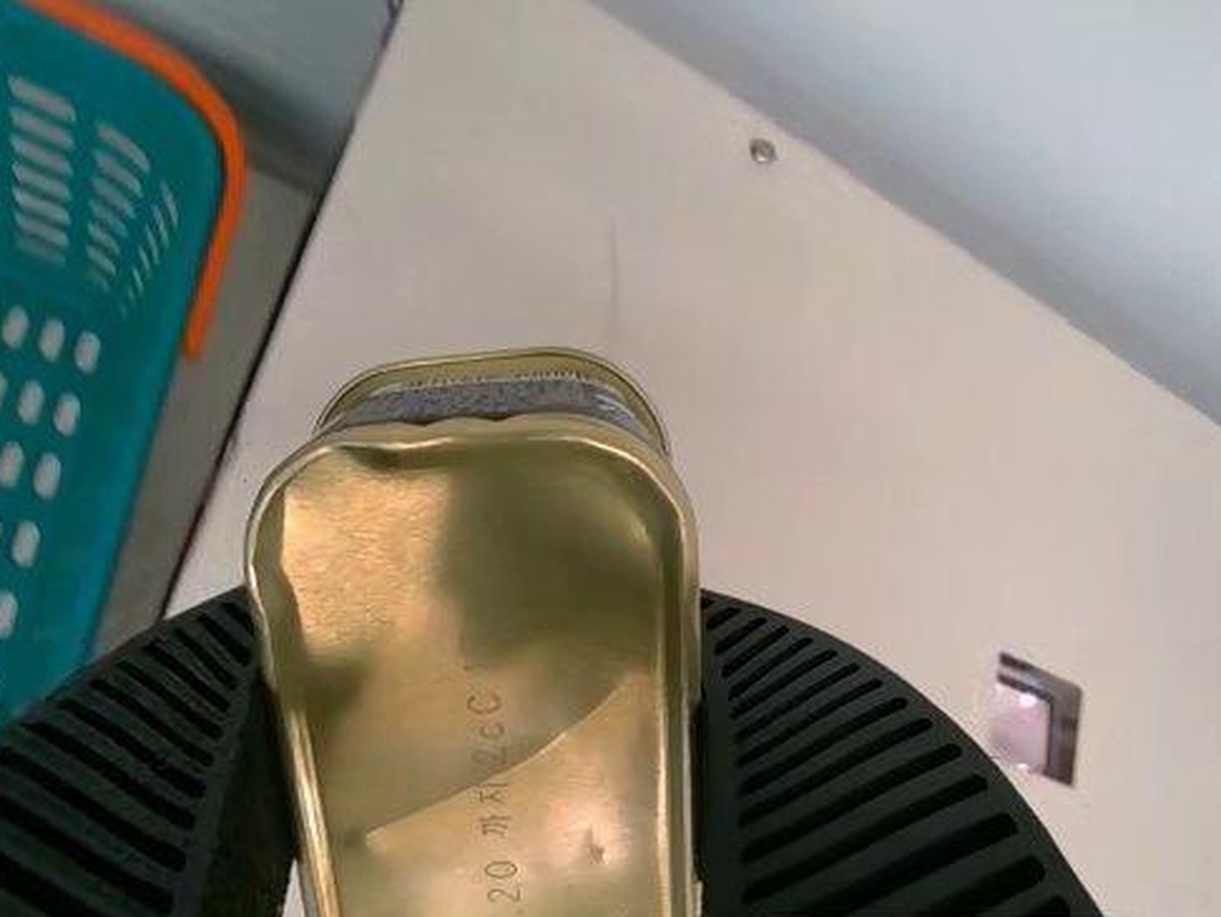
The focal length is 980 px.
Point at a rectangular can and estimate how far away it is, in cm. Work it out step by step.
Position in the image: (471, 558)
Edges: (288, 753), (689, 718)
Size in pixels = √((689 − 288)² + (753 − 718)²) = 403 px
Actual size ≈ 4.5 cm
Distance from the camera = focal length × actual size / size in pixels = 980 × 4.5 / 403 = 10.9 cm
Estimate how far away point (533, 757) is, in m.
0.109
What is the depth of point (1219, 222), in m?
0.505
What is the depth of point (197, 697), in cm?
10.6
